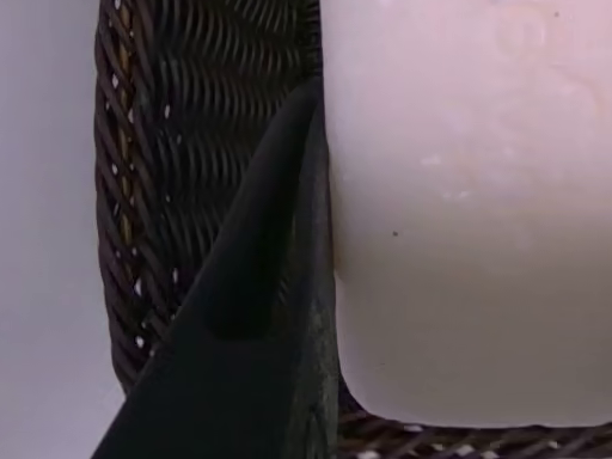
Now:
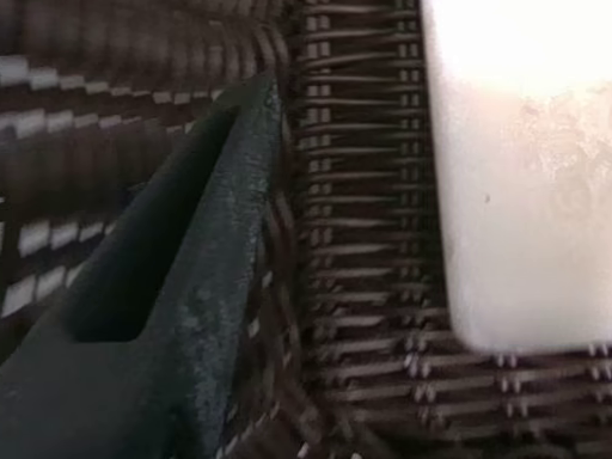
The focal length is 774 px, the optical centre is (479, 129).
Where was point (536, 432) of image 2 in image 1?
hidden
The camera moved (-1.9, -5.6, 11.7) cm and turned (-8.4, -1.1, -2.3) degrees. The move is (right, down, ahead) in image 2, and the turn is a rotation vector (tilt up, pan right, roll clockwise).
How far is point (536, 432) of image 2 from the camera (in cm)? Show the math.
In image 1: hidden, so can't triangulate
Depth by eye ≈ 18.3 cm
